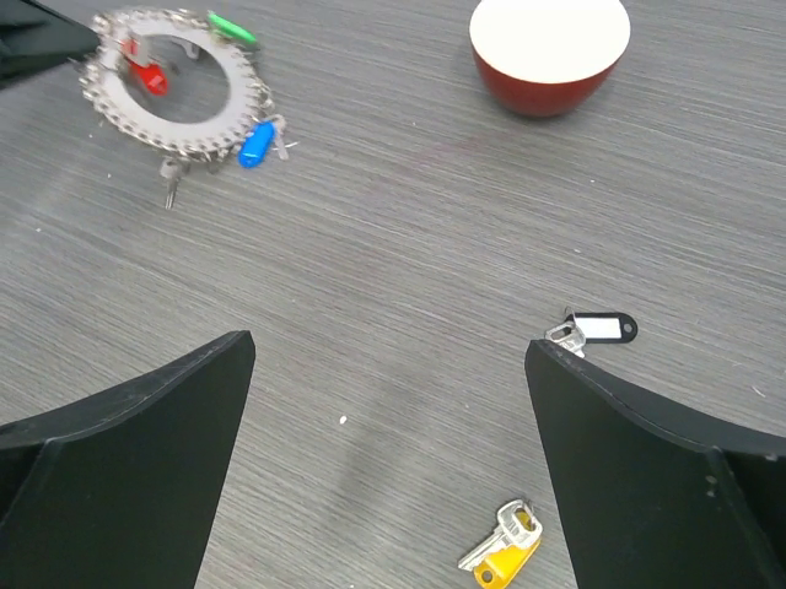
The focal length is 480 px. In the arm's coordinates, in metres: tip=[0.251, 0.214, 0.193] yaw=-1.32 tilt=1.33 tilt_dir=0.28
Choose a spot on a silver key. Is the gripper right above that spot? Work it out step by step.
Silver key: pixel (511, 533)
Going straight down, the gripper lands at: (423, 442)
Offset right in the picture ≈ 0.051 m
Offset up in the picture ≈ -0.052 m
Picture right, in the arm's axes = (cos(yaw), sin(yaw)) = (cos(-1.32), sin(-1.32)) = (0.248, -0.969)
Picture up, in the arm's axes = (-sin(yaw), cos(yaw)) = (0.969, 0.248)
Move = offset right × picture right + offset up × picture up = 0.051 × (0.248, -0.969) + (-0.052) × (0.969, 0.248) = (-0.038, -0.062) m
New position = tip + move = (0.251, 0.214) + (-0.038, -0.062) = (0.213, 0.152) m
Distance to move = √((-0.038)² + (-0.062)²) = 0.073 m
Lined up (within 0.02 m)? 0.073 ≥ 0.02, so no
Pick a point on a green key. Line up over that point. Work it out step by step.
Green key: pixel (222, 25)
Going straight down, the gripper lands at: (423, 442)
Offset right in the picture ≈ -0.167 m
Offset up in the picture ≈ 0.355 m
Picture right, in the arm's axes = (cos(yaw), sin(yaw)) = (cos(-1.32), sin(-1.32)) = (0.248, -0.969)
Picture up, in the arm's axes = (-sin(yaw), cos(yaw)) = (0.969, 0.248)
Move = offset right × picture right + offset up × picture up = -0.167 × (0.248, -0.969) + 0.355 × (0.969, 0.248) = (0.303, 0.250) m
New position = tip + move = (0.251, 0.214) + (0.303, 0.250) = (0.554, 0.464) m
Distance to move = √(0.303² + 0.250²) = 0.393 m
Lined up already (within 0.02 m)? 0.393 ≥ 0.02, so no
